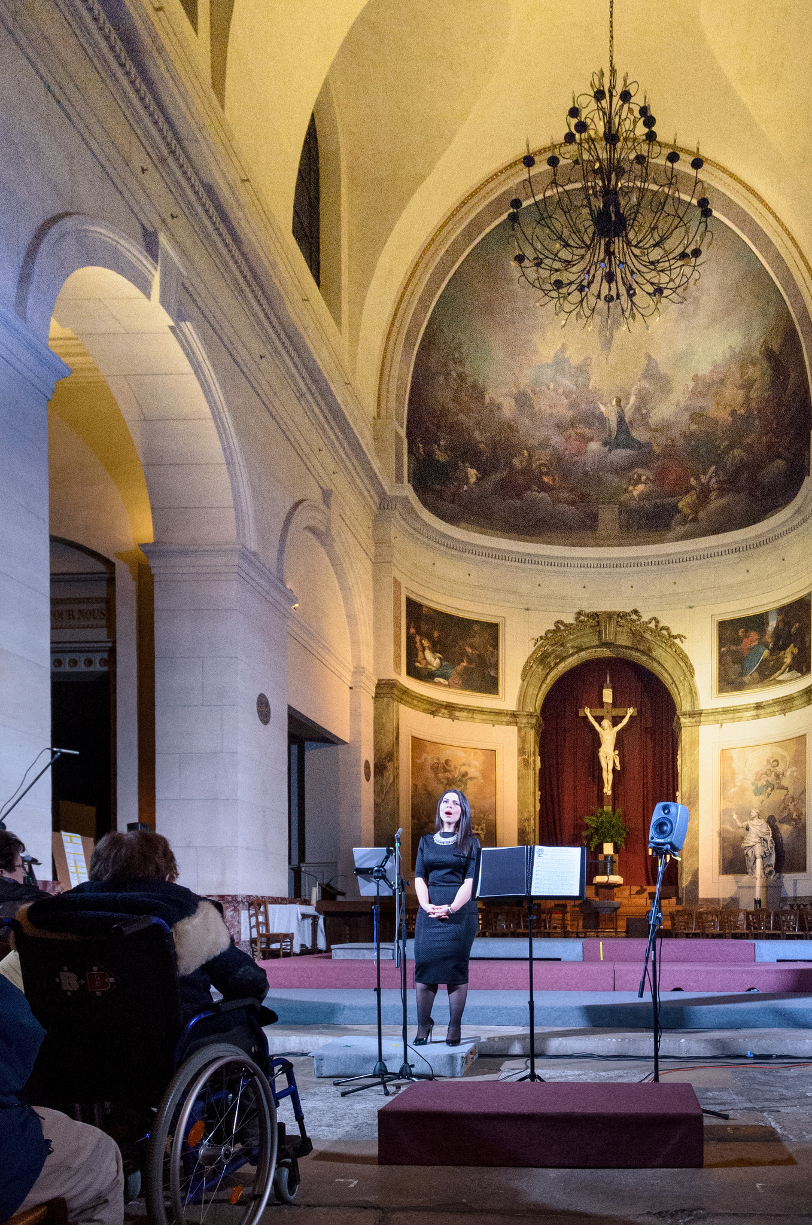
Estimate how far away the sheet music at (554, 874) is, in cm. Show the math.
Opposite edges: (533, 863), (585, 863)
Physical size ≈ 26.8 cm
Size in pixels = 585 - 533 = 52 px
Focal length ≈ 1220 px
Distance = focal length * physical size / size in pixels = 1220 * 26.8 / 52 = 628.8 cm
